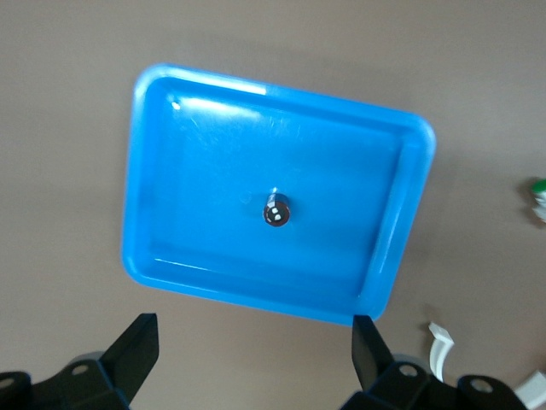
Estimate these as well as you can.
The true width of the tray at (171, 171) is 33 centimetres.
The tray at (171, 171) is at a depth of 40 centimetres.
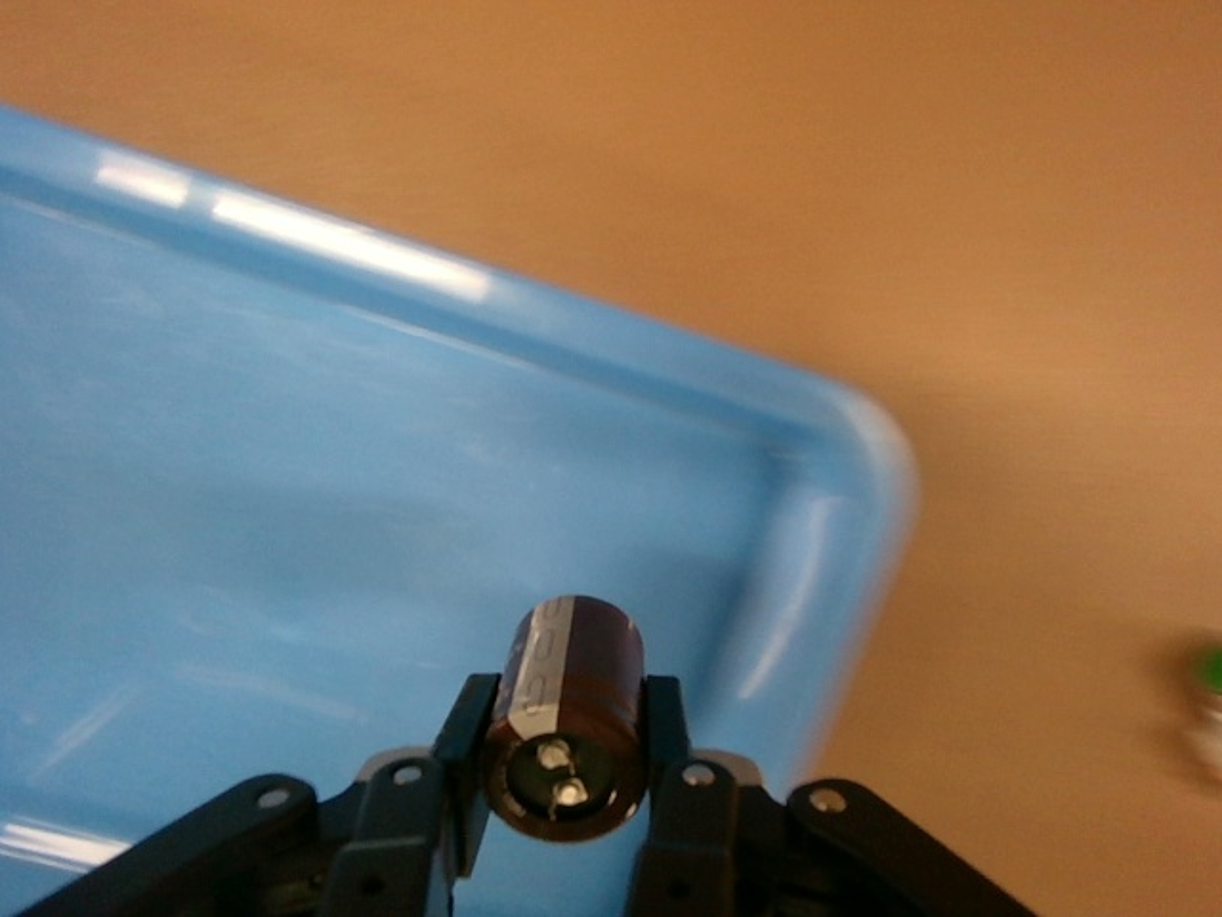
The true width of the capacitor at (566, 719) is 3 centimetres.
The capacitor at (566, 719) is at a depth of 13 centimetres.
